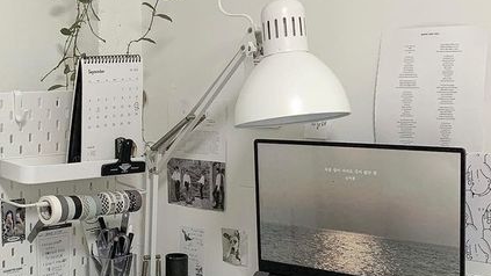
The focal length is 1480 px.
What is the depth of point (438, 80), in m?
2.280
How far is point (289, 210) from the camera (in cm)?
242.5
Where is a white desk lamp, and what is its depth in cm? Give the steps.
Location: (264, 88)
Endpoints: (147, 197), (305, 40)
Apparent span = √((305 - 147)² + (197 - 40)²) = 223 px
True span ≈ 33.5 cm
Distance from the camera = focal length · true span / apparent span = 1480 · 33.5 / 223 = 222.3 cm
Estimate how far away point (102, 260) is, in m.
2.704
